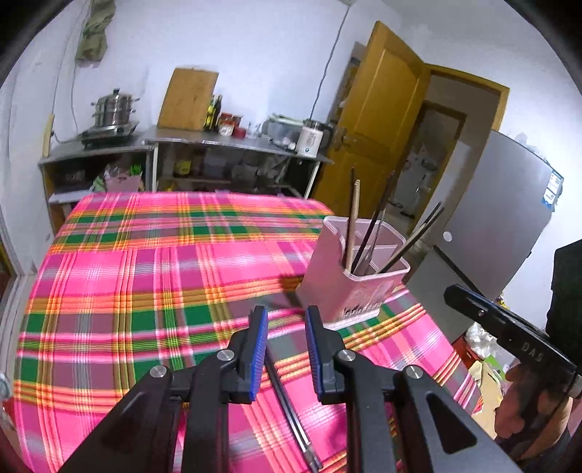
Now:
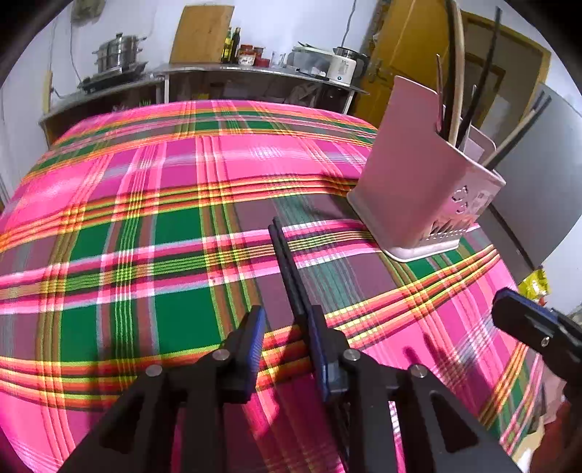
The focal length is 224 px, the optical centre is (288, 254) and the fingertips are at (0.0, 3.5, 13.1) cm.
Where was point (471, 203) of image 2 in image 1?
[373, 292]
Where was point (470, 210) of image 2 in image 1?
[376, 295]
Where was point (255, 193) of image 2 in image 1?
[239, 294]
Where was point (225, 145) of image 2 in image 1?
[217, 253]
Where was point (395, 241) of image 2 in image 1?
[324, 319]
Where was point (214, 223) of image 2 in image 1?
[218, 314]
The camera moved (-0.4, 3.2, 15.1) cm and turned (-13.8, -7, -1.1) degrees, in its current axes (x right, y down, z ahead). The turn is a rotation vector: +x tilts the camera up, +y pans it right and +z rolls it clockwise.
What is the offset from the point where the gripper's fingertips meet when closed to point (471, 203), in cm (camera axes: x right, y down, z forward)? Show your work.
In image 1: (373, 292)
Lens distortion: too large to triangulate
Estimated depth ≈ 15.2 cm
Right of the camera ≈ 17.0 cm
Down from the camera ≈ -4.7 cm
From the fingertips = (right, down, depth) - fingertips = (17.0, -4.7, 15.2) - (0.0, 3.5, 13.1) = (17.0, -8.2, 2.1) cm
Between the fingers? no
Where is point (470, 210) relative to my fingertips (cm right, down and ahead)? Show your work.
In image 1: (376, 295)
Lens distortion: too large to triangulate
Estimated depth ≈ 16.4 cm
Right of the camera ≈ 18.0 cm
Down from the camera ≈ -4.4 cm
From the fingertips = (right, down, depth) - fingertips = (18.0, -4.4, 16.4) - (0.0, 3.5, 13.1) = (18.0, -7.9, 3.3) cm
Between the fingers? no
